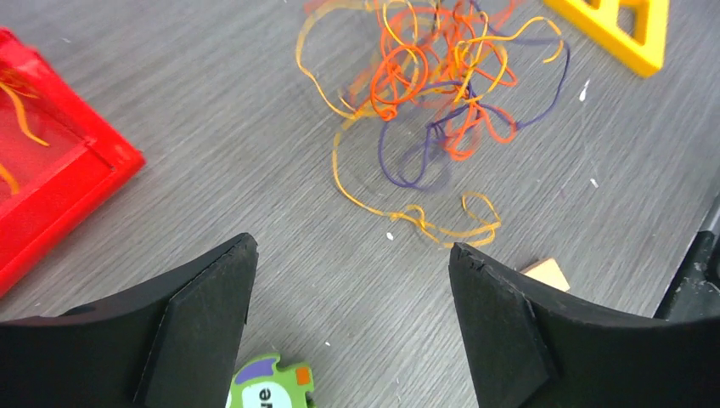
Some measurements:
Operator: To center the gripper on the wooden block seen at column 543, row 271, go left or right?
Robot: Right
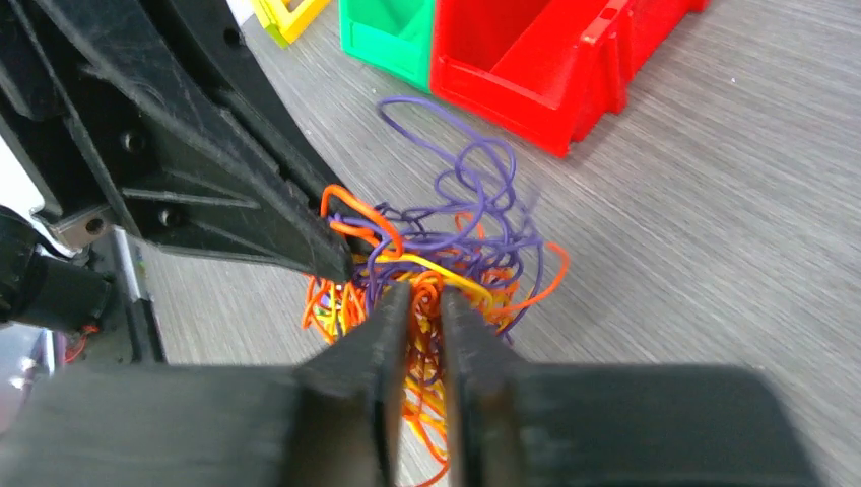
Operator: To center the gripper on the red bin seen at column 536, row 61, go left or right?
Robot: Right
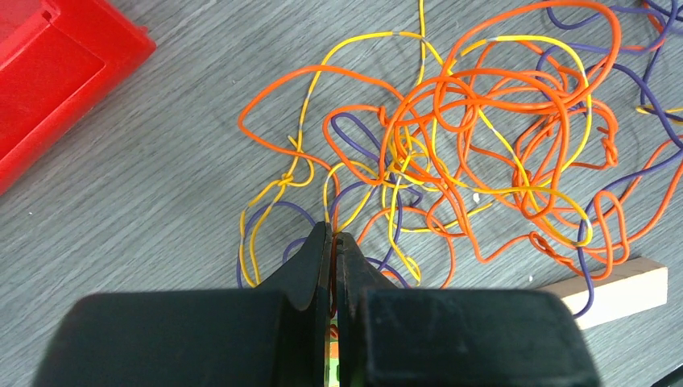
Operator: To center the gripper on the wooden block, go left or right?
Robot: Right
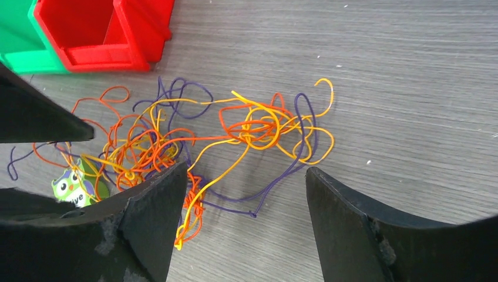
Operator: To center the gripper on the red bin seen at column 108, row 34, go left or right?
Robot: Left
